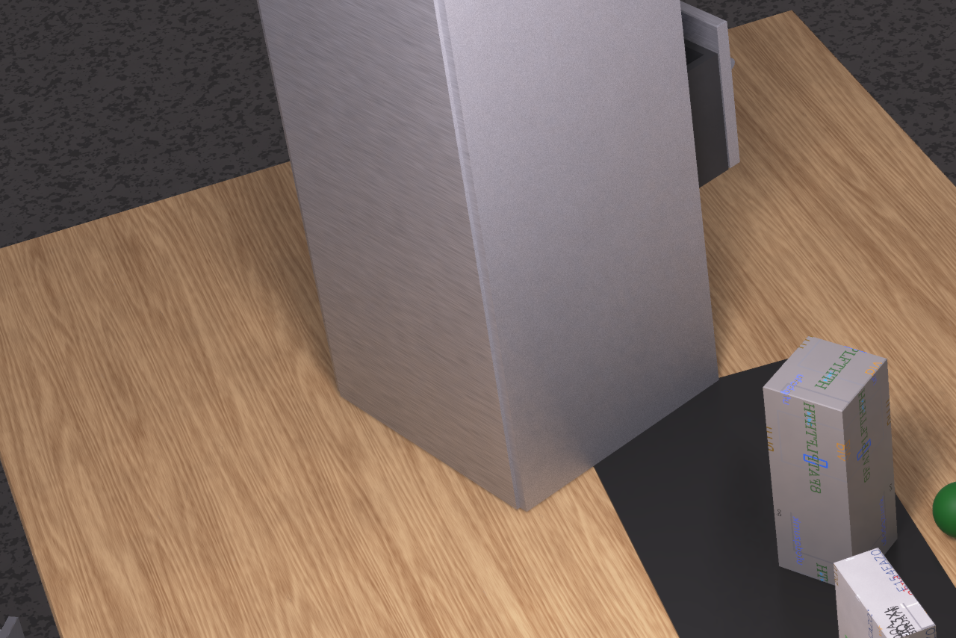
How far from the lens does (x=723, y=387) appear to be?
2.464m

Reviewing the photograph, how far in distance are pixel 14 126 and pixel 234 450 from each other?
81.66 inches

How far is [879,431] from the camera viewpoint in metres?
2.190

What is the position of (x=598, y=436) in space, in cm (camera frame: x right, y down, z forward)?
(10.3, 10.0, 239.1)

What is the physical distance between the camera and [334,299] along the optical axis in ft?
8.006

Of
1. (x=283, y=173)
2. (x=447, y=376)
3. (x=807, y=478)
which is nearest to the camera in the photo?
(x=807, y=478)

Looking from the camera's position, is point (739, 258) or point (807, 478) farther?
point (739, 258)

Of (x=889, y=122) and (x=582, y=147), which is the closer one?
(x=582, y=147)

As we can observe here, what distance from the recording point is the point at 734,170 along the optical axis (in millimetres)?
2734

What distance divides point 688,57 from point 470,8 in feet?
1.082

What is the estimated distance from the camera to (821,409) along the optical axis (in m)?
2.134

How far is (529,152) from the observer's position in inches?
86.36

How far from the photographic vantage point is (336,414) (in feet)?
8.236

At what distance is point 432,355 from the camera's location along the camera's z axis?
92.50 inches

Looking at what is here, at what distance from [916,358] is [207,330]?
2.178 ft

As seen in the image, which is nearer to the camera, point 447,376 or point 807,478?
point 807,478

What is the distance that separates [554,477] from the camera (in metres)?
2.372

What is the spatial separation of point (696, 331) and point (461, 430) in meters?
0.225

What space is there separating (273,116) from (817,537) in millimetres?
2283

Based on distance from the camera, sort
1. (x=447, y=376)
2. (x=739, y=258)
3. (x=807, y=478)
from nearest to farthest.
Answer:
(x=807, y=478)
(x=447, y=376)
(x=739, y=258)

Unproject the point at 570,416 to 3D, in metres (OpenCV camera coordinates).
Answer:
(0.078, 0.082, 2.354)

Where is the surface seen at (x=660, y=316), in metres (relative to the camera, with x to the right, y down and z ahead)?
(0.155, -0.002, 2.383)

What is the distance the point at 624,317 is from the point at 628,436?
0.123 metres
